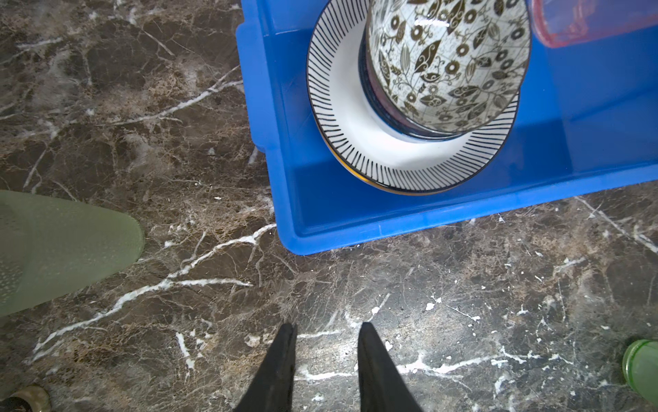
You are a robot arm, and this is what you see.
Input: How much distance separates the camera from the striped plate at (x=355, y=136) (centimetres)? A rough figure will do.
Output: 23cm.
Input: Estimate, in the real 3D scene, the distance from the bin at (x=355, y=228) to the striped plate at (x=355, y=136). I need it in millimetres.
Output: 103mm.
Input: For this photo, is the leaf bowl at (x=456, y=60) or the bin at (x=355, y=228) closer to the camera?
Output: The bin.
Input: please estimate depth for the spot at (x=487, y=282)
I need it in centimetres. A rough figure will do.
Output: 27cm.
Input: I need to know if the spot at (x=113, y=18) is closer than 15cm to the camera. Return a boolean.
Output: False
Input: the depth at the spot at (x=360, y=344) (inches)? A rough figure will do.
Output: 3in.
